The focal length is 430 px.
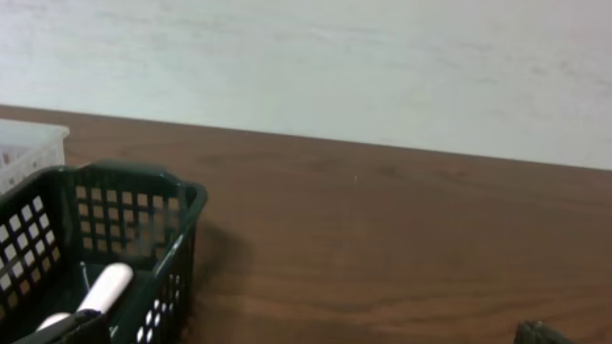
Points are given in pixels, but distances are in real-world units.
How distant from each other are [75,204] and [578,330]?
40.4 centimetres

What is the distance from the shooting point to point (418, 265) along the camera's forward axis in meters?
0.384

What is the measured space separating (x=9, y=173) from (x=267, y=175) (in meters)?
0.267

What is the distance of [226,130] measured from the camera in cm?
61.8

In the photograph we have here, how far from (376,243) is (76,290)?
26.0 centimetres

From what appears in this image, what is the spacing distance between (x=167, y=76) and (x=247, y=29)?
0.132 meters

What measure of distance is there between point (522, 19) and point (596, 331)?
0.376 metres

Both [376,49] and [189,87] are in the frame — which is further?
[189,87]

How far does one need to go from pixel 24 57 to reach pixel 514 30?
0.653 metres

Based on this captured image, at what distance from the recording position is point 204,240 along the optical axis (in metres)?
0.390

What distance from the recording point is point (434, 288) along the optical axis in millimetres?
360

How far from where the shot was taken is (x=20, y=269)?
0.937 ft

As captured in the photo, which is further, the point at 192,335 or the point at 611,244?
the point at 611,244

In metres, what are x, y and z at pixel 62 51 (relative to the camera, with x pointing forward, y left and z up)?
(0.588, 0.333, 0.164)

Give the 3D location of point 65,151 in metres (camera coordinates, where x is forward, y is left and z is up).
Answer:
(0.516, 0.292, 0.024)

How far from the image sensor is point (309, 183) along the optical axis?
50.5 centimetres

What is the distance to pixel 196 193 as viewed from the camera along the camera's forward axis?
29.7 centimetres

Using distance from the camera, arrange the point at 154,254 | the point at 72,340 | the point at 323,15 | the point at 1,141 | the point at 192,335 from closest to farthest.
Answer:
the point at 72,340 < the point at 192,335 < the point at 154,254 < the point at 1,141 < the point at 323,15

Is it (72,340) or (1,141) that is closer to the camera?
(72,340)

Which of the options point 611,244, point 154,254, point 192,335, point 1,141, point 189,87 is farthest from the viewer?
point 189,87

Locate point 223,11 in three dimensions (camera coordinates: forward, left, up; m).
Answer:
(0.549, 0.104, 0.203)

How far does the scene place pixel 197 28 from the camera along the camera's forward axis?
56.1 cm

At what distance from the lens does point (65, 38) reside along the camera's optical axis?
0.578 m
